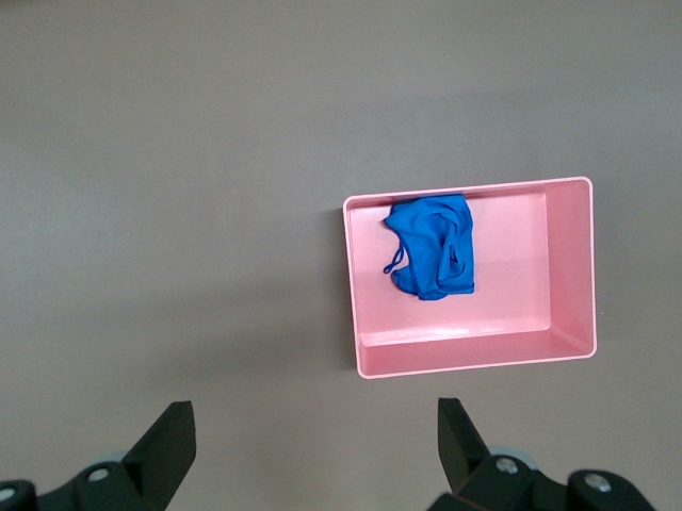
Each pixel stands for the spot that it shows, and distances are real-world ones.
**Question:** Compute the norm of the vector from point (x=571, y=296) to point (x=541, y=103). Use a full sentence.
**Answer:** Point (x=571, y=296) and point (x=541, y=103) are 291 mm apart.

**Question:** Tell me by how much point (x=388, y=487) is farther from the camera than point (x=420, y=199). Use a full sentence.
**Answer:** The front-to-back separation from point (x=420, y=199) back to point (x=388, y=487) is 100 mm.

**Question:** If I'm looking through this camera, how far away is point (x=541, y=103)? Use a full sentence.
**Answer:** The distance from the camera to point (x=541, y=103) is 615 mm.

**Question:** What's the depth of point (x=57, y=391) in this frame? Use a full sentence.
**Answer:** The range from the camera to point (x=57, y=391) is 655 mm.

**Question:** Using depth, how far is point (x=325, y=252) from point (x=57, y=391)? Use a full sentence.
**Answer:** The actual distance between point (x=325, y=252) and point (x=57, y=391) is close to 486 mm.

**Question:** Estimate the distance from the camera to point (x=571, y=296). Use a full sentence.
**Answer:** In camera coordinates, point (x=571, y=296) has a depth of 595 mm.

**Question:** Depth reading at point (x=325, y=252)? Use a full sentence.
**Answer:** From the lens, point (x=325, y=252) is about 636 mm away.

